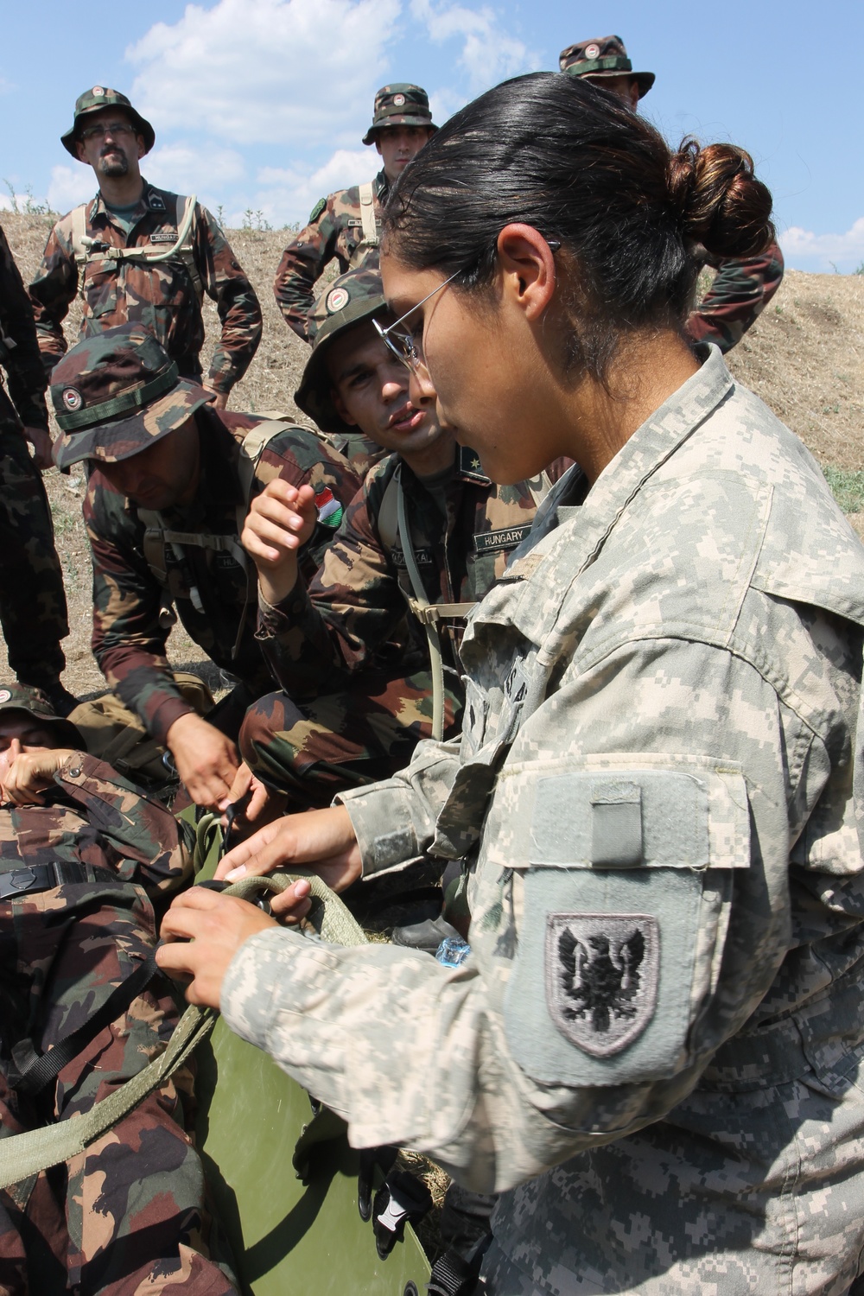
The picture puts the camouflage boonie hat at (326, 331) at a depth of two hundred nineteen centimetres.
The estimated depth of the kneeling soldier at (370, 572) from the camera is two hundred thirty-eight centimetres.
